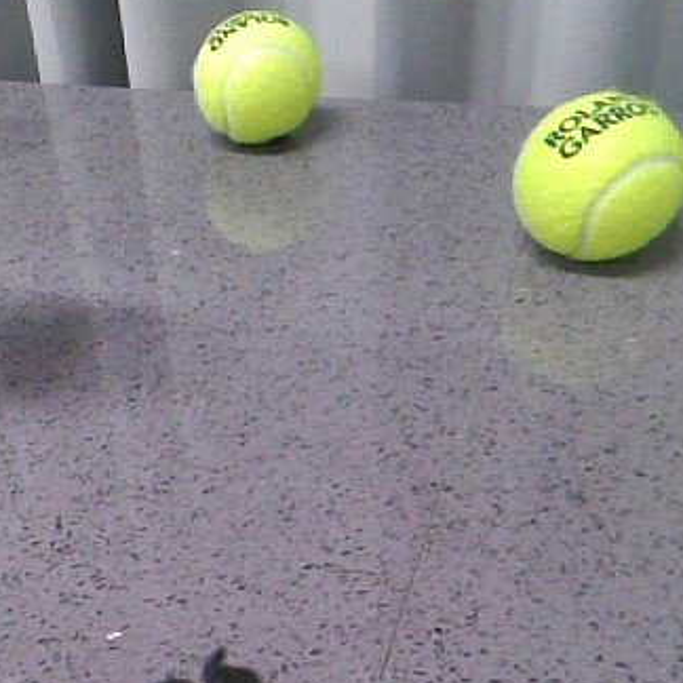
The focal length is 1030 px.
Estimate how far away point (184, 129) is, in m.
0.600
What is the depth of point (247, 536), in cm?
32.5
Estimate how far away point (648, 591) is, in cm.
28.9
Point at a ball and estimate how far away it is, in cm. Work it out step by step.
Location: (603, 165)
Opposite edges: (602, 91), (602, 260)
Apparent size = 260 − 91 = 169 px
True size ≈ 6.3 cm
Depth = focal length × true size ÷ apparent size = 1030 × 6.3 ÷ 169 = 38.4 cm
